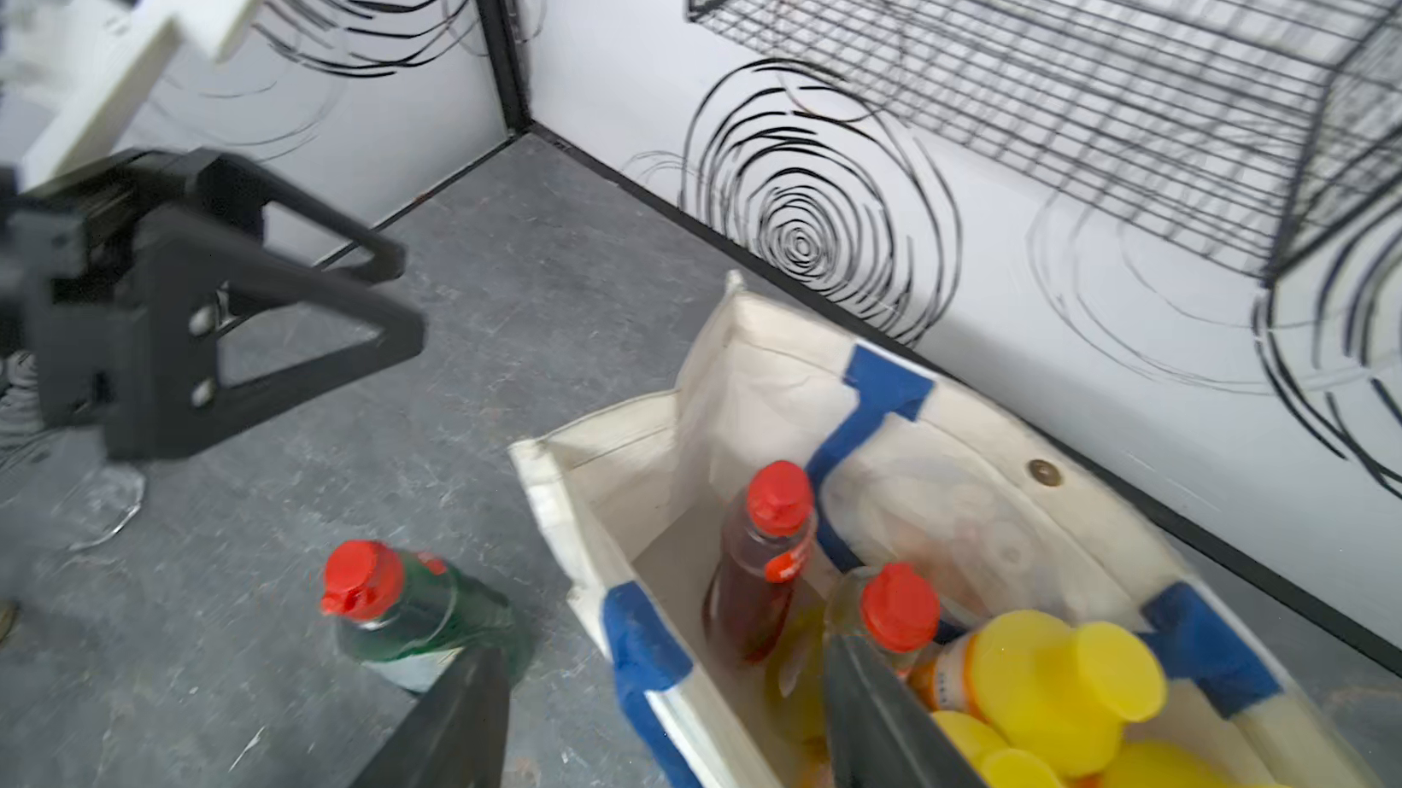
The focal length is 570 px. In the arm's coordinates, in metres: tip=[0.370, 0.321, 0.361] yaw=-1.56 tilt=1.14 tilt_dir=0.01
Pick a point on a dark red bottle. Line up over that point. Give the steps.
Dark red bottle: at (761, 573)
Going straight down, the gripper lands at: (664, 748)
Offset right in the picture ~ 0.048 m
Offset up in the picture ~ 0.074 m
Picture right, in the arm's axes = (cos(yaw), sin(yaw)) = (cos(-1.56), sin(-1.56)) = (0.011, -1.000)
Picture up, in the arm's axes = (-sin(yaw), cos(yaw)) = (1.000, 0.011)
Move = offset right * picture right + offset up * picture up = 0.048 * (0.011, -1.000) + 0.074 * (1.000, 0.011) = (0.075, -0.047) m
Target = tip + move = (0.370, 0.321) + (0.075, -0.047) = (0.445, 0.274) m
Length of the move = sqrt(0.075**2 + (-0.047)**2) = 0.089 m
Lined up before the move (within 0.02 m)? 0.089 >= 0.02, so no
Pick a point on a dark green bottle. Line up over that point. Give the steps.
Dark green bottle: at (411, 609)
Going straight down, the gripper lands at: (664, 748)
Offset right in the picture ~ -0.120 m
Offset up in the picture ~ 0.053 m
Picture right, in the arm's axes = (cos(yaw), sin(yaw)) = (cos(-1.56), sin(-1.56)) = (0.011, -1.000)
Picture up, in the arm's axes = (-sin(yaw), cos(yaw)) = (1.000, 0.011)
Move = offset right * picture right + offset up * picture up = -0.120 * (0.011, -1.000) + 0.053 * (1.000, 0.011) = (0.052, 0.121) m
Target = tip + move = (0.370, 0.321) + (0.052, 0.121) = (0.422, 0.442) m
Length of the move = sqrt(0.052**2 + 0.121**2) = 0.132 m
Lined up before the move (within 0.02 m)? 0.132 >= 0.02, so no
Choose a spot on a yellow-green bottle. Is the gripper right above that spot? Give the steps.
Yellow-green bottle: at (897, 609)
Going straight down, the gripper lands at: (664, 748)
Offset right in the picture ~ 0.096 m
Offset up in the picture ~ 0.047 m
Picture right, in the arm's axes = (cos(yaw), sin(yaw)) = (cos(-1.56), sin(-1.56)) = (0.011, -1.000)
Picture up, in the arm's axes = (-sin(yaw), cos(yaw)) = (1.000, 0.011)
Move = offset right * picture right + offset up * picture up = 0.096 * (0.011, -1.000) + 0.047 * (1.000, 0.011) = (0.048, -0.095) m
Target = tip + move = (0.370, 0.321) + (0.048, -0.095) = (0.418, 0.226) m
Length of the move = sqrt(0.048**2 + (-0.095)**2) = 0.106 m
Lined up (within 0.02 m)? 0.106 >= 0.02, so no
